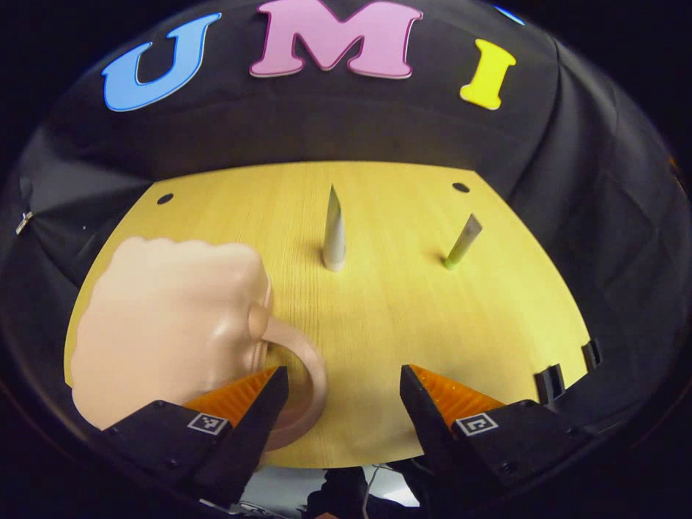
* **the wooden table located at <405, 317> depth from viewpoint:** 33.4cm.
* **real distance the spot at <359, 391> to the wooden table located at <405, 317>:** 14.2cm.
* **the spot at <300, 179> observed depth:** 55.8cm.
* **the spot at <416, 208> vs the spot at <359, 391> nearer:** The spot at <359, 391>.
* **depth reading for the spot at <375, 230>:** 45.2cm.
